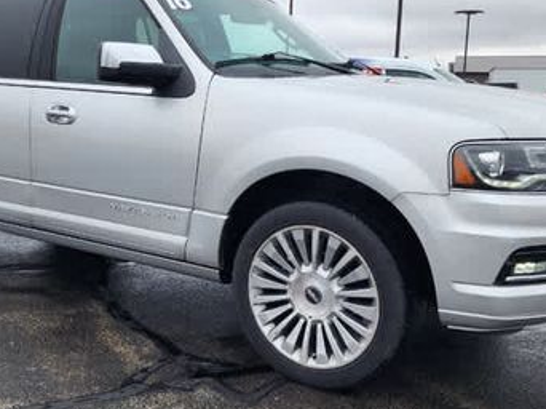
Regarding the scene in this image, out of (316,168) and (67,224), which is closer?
(316,168)

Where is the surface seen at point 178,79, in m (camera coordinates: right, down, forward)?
(-0.48, -0.62, 3.78)

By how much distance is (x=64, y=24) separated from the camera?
4.36 metres

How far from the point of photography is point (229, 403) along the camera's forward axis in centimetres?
330

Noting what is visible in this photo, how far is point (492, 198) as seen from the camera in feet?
10.1

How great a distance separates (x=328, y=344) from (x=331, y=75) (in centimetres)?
143

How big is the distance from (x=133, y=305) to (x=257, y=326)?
129 centimetres

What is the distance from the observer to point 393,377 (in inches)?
145

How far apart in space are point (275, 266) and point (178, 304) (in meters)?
1.31

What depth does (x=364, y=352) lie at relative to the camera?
3361 mm

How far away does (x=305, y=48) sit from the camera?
15.1 feet

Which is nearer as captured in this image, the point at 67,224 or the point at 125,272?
the point at 67,224

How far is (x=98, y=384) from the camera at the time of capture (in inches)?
134

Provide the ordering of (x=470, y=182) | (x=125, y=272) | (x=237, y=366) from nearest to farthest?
1. (x=470, y=182)
2. (x=237, y=366)
3. (x=125, y=272)

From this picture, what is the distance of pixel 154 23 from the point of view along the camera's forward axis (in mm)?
4034

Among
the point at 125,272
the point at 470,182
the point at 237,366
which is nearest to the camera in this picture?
the point at 470,182

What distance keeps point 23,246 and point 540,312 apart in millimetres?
4340

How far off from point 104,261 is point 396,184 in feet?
10.4

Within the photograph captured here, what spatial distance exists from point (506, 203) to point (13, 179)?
112 inches

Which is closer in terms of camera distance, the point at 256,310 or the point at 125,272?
the point at 256,310

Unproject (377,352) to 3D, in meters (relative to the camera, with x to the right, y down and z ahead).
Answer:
(0.45, 0.64, 3.32)

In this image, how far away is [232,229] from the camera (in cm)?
379

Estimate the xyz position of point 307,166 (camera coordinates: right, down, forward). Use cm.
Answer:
(15, -17, 340)
